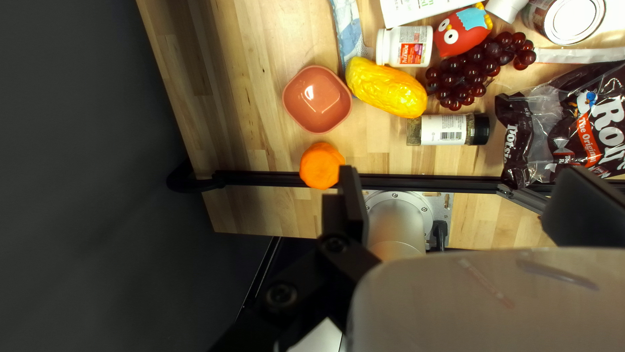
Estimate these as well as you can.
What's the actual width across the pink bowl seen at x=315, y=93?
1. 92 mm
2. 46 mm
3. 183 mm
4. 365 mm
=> 1
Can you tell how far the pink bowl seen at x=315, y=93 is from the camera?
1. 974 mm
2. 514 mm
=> 2
